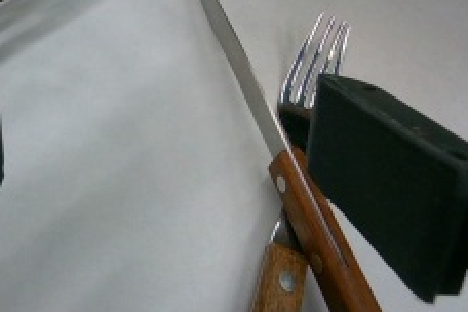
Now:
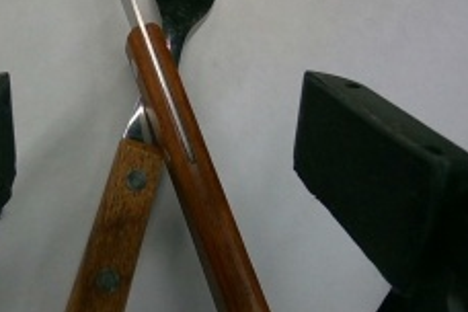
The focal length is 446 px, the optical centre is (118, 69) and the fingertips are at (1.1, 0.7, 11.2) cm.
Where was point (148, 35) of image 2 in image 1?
[294, 157]
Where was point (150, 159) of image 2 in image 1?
[298, 262]
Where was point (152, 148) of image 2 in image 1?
[299, 254]
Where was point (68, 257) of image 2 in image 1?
out of view
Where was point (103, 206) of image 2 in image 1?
[260, 303]
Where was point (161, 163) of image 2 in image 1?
[307, 267]
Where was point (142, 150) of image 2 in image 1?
[290, 255]
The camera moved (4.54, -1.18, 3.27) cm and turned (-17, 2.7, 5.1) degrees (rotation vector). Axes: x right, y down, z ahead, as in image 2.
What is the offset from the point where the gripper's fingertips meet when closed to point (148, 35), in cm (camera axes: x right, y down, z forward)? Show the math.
Match in image 1: (294, 157)
Lens distortion: small
Without the rotation = (294, 157) rotated by (17, -2.7, -5.1) degrees = (270, 9)
Disparity in x = 270 − 148 = 122 px
Pixels from centre = 270 − 118 = 152 px
Depth = (focal length × move right − pixels from centre × move ahead) / disparity = (446 × 4.54 − 152 × 3.27) / 122 = (2024.84 − 497.04) / 122 = 1527.8 / 122 = 12.5 cm
Right of the camera = (x − centre x) × depth / focal length = (148 − 118) × 12.5 / 446 = 0.8 cm
Down from the camera = (y − centre y) × depth / focal length = (35 − 69) × 12.5 / 446 = -1.0 cm
Offset = (right, down, depth) − fingertips = (0.8, -1.0, 12.5) − (1.1, 0.7, 11.2) = (-0.3, -1.7, 1.3) cm
Between the fingers? no
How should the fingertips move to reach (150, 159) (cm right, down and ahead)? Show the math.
Match in image 1: (298, 262)
Lens distortion: small
Without the rotation = (298, 262) rotated by (17, -2.7, -5.1) degrees = (271, 103)
Disparity in x = 271 − 150 = 121 px
Pixels from centre = 271 − 118 = 153 px
Depth = (focal length × move right − pixels from centre × move ahead) / disparity = (446 × 4.54 − 153 × 3.27) / 121 = (2024.84 − 500.31) / 121 = 1524.53 / 121 = 12.6 cm
Right of the camera = (x − centre x) × depth / focal length = (150 − 118) × 12.6 / 446 = 0.9 cm
Down from the camera = (y − centre y) × depth / focal length = (159 − 69) × 12.6 / 446 = 2.5 cm
Offset = (right, down, depth) − fingertips = (0.9, 2.5, 12.6) − (1.1, 0.7, 11.2) = (-0.2, 1.8, 1.4) cm
Between the fingers? no
